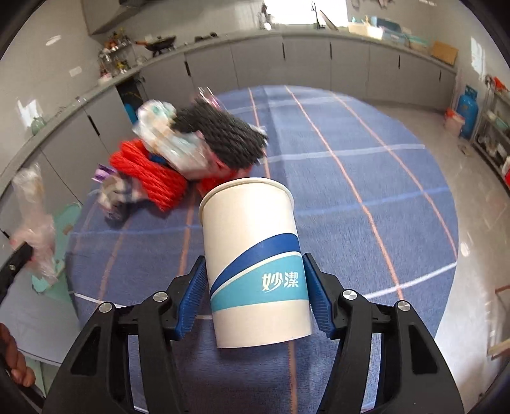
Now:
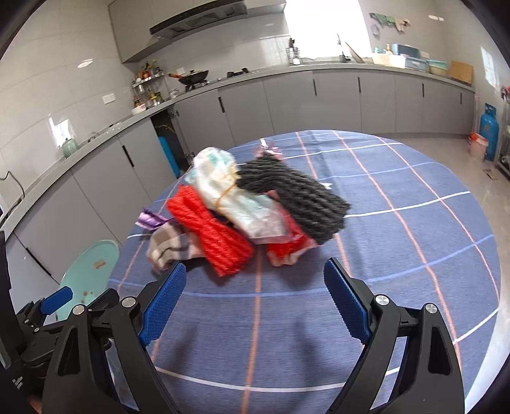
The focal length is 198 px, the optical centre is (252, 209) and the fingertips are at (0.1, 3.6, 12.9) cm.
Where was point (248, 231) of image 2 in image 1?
[178, 167]
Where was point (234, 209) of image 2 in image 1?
[167, 148]
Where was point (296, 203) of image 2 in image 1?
[211, 134]
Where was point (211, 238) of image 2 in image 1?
[147, 179]
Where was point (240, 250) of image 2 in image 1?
[173, 186]
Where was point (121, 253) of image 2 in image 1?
[82, 210]
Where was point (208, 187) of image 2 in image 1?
[149, 133]
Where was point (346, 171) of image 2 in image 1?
[289, 119]
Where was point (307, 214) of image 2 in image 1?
[218, 141]
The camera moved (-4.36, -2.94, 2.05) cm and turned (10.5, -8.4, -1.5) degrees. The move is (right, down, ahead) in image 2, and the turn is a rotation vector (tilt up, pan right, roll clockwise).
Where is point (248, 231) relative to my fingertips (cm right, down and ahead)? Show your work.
Same point in image 1: (178, 167)
Lens distortion: too large to triangulate
Estimated depth ≈ 17.6 cm
Right of the camera = (x - centre x) · depth / focal length = (248 - 252) · 17.6 / 198 = -0.4 cm
Down from the camera = (y - centre y) · depth / focal length = (231 - 209) · 17.6 / 198 = 2.0 cm
Offset = (right, down, depth) - fingertips = (-0.4, 2.0, 17.6) - (0.1, 3.6, 12.9) = (-0.5, -1.6, 4.7) cm
Is that point where the fingertips would close? no
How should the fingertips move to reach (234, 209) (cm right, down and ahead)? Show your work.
Same point in image 1: (167, 148)
Lens distortion: too large to triangulate
Estimated depth ≈ 19.1 cm
Right of the camera = (x - centre x) · depth / focal length = (234 - 252) · 19.1 / 198 = -1.7 cm
Down from the camera = (y - centre y) · depth / focal length = (209 - 209) · 19.1 / 198 = 0.0 cm
Offset = (right, down, depth) - fingertips = (-1.7, 0.0, 19.1) - (0.1, 3.6, 12.9) = (-1.8, -3.6, 6.2) cm
Is that point where the fingertips would close? no
